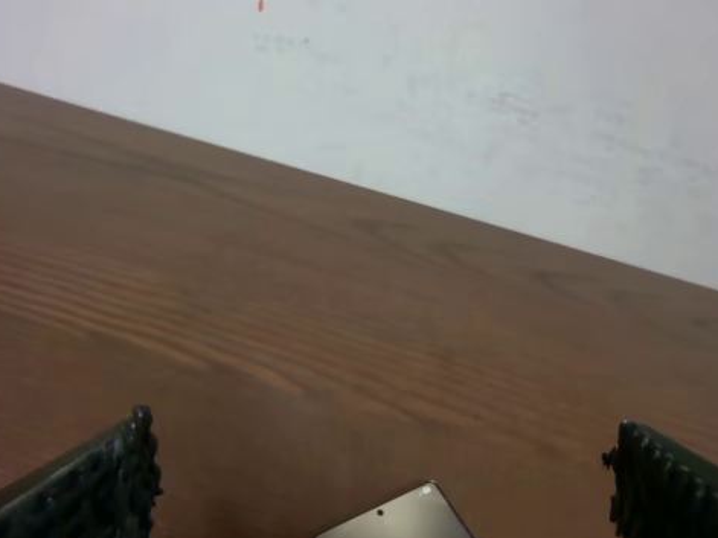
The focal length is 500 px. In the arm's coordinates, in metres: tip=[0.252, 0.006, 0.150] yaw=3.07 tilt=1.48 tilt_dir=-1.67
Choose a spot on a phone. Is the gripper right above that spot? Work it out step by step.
Phone: pixel (413, 523)
Spot straight below the gripper: below the image
Gap right in the image ≈ 0.052 m
Gap up in the image ≈ 0.084 m
Image right, in the arm's axes = (cos(yaw), sin(yaw)) = (cos(3.07), sin(3.07)) = (-0.997, 0.072)
Image up, in the arm's axes = (-sin(yaw), cos(yaw)) = (-0.072, -0.997)
Move = gap right · image right + gap up · image up = 0.052 · (-0.997, 0.072) + 0.084 · (-0.072, -0.997) = (-0.058, -0.080) m
Goal = tip + move = (0.252, 0.006) + (-0.058, -0.080) = (0.194, -0.074) m
Length of the move = √((-0.058)² + (-0.080)²) = 0.099 m
Lined up (within 0.02 m)? 0.099 ≥ 0.02, so no
